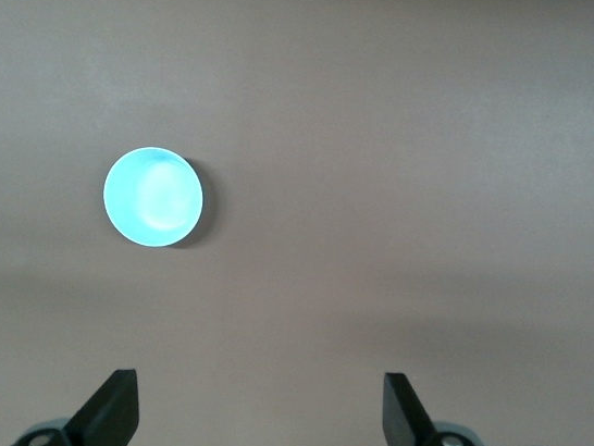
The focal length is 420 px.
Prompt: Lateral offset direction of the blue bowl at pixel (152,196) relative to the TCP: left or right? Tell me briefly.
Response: My answer: left.

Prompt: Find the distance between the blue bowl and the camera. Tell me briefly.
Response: Around 21 inches.

